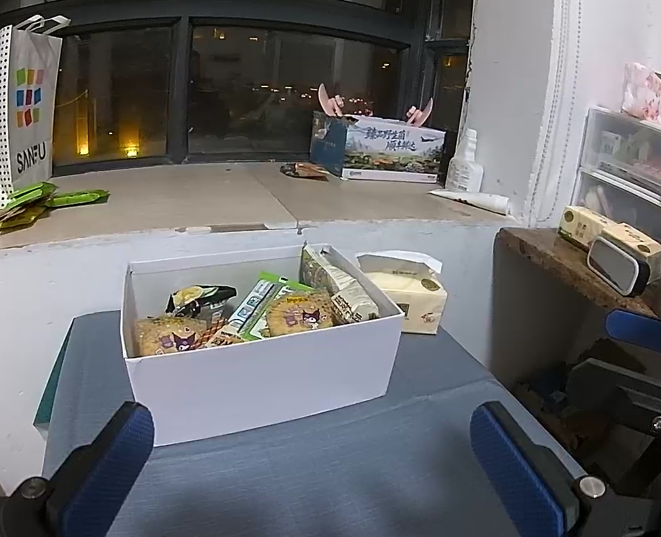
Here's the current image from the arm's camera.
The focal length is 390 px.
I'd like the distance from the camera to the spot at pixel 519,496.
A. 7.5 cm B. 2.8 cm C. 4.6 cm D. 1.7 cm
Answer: A
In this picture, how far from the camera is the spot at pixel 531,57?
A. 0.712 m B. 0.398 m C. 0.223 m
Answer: A
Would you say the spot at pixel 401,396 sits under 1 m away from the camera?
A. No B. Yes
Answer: B
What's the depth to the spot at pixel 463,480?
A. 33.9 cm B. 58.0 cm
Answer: A
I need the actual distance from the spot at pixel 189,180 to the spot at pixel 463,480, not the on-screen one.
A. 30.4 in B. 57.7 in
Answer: A
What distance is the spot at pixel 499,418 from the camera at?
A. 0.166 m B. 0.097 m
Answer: B
